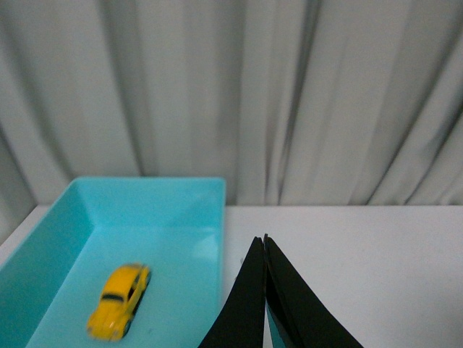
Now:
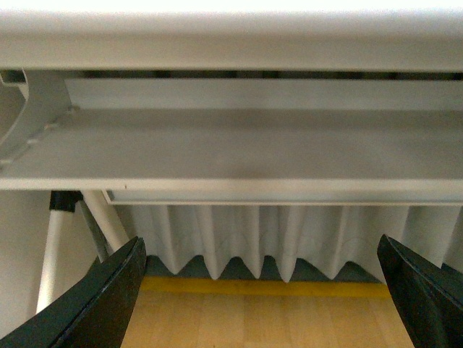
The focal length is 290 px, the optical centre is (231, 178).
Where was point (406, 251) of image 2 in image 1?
on the gripper
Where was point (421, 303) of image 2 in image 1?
on the gripper
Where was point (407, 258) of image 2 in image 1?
on the gripper
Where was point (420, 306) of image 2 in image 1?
on the gripper
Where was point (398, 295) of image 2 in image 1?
on the gripper
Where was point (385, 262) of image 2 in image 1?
on the gripper
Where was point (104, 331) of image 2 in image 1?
on the gripper
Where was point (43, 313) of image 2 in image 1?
on the gripper
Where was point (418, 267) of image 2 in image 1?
on the gripper
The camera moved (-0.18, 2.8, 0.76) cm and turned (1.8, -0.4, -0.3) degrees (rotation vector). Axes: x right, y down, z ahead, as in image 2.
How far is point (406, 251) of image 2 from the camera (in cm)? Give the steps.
In image 1: it moves with the camera, so can't triangulate
Estimated depth ≈ 8.7 cm
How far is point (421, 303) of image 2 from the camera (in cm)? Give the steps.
In image 1: it moves with the camera, so can't triangulate
Estimated depth ≈ 7.9 cm
